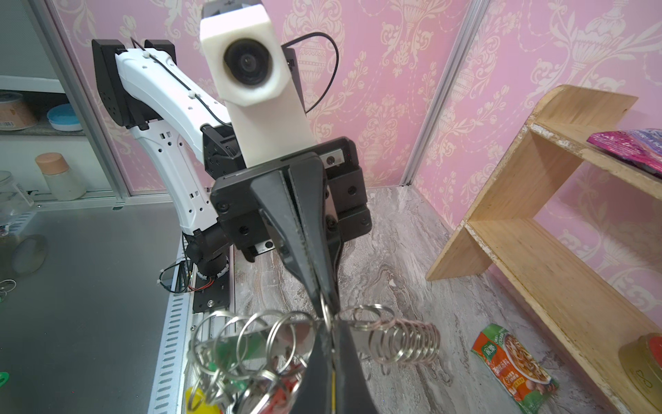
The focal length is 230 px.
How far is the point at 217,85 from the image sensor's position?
0.116 metres

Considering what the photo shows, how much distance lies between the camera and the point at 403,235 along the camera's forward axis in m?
0.763

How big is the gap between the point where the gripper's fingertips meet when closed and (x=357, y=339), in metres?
0.030

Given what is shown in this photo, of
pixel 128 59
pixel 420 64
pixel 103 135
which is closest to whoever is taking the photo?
pixel 128 59

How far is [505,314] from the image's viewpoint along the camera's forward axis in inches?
23.98

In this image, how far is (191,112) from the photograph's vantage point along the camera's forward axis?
0.948ft

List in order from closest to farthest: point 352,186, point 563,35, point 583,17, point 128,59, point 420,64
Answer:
point 352,186, point 128,59, point 583,17, point 563,35, point 420,64

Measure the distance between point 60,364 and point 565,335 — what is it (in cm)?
80.8

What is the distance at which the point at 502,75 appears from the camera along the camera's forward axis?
65.8 cm

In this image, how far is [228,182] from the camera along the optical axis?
0.146 meters

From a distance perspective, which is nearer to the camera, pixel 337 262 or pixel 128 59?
pixel 337 262

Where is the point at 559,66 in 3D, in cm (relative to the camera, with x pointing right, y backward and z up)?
(52.8, -54.0, 29.6)

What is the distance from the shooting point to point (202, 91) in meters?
0.324

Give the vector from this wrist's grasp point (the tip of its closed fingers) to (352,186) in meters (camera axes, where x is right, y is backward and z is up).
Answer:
(0.016, -0.082, 0.061)

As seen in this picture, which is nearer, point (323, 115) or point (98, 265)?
point (98, 265)

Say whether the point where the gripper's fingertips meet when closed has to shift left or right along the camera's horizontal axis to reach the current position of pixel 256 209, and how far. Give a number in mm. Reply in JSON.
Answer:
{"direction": "left", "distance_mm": 52}

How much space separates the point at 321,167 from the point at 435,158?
2.891ft

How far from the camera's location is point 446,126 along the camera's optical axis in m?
0.850

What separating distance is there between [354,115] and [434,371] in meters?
0.691

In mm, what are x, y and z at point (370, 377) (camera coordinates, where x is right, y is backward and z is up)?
(73, -453, -321)

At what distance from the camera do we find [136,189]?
27.36 inches

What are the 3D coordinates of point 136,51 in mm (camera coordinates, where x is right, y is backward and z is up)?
(-269, -317, 191)

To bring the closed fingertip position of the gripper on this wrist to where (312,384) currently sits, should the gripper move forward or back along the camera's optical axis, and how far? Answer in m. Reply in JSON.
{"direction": "back", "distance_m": 0.031}

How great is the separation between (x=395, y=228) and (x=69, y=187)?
94.7cm

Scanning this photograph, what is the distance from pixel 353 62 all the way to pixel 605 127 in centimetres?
57.1

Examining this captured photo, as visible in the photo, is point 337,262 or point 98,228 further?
point 98,228

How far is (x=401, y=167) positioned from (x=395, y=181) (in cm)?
6.9
